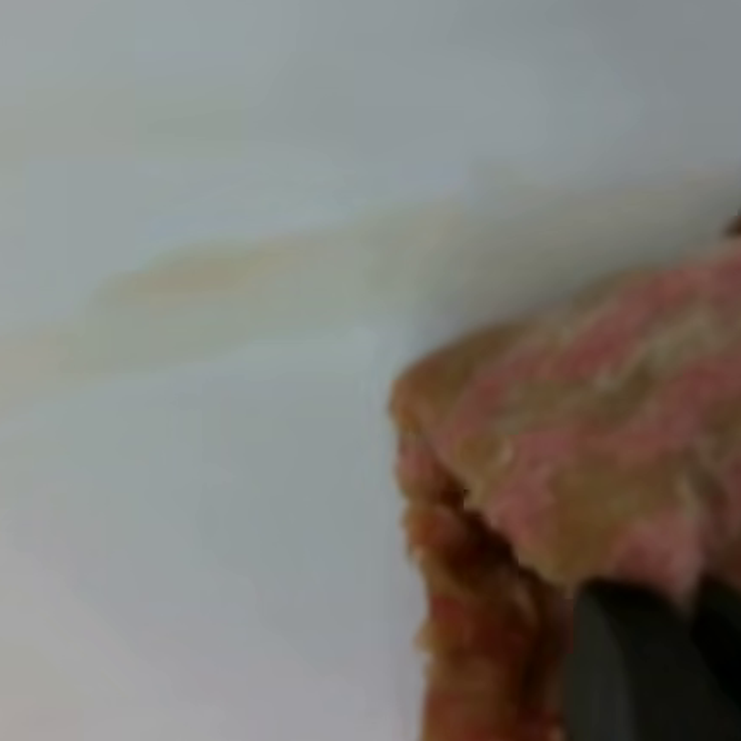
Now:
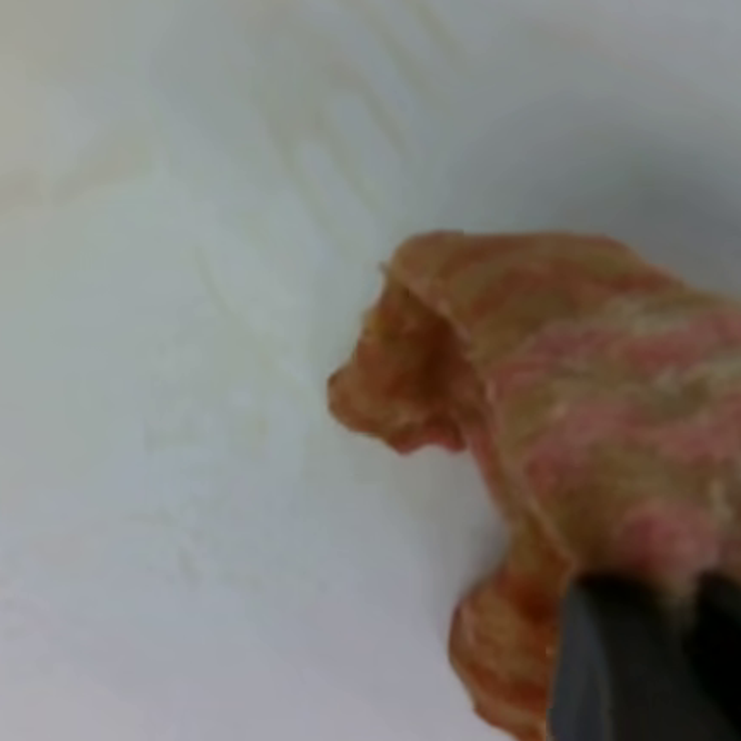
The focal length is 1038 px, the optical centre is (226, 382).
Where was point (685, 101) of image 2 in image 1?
out of view
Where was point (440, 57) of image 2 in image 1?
out of view
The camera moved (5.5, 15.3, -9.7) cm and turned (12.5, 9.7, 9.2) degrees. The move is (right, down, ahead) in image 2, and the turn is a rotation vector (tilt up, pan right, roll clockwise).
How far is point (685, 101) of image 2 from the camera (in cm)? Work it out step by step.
In image 1: out of view, so can't triangulate
Depth by eye ~ 22.9 cm
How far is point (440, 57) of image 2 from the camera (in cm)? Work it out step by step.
In image 1: out of view, so can't triangulate
Depth by eye ~ 23.8 cm
